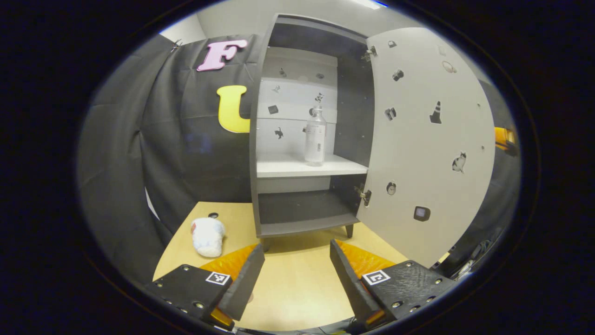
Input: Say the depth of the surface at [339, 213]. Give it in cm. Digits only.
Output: 52
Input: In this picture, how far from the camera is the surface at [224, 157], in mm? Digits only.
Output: 724
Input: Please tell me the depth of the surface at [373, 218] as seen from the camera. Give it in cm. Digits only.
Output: 40
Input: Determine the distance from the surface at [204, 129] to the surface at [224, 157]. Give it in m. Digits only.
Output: 0.21
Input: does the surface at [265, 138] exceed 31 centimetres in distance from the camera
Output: Yep
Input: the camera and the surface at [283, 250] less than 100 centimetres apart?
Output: Yep
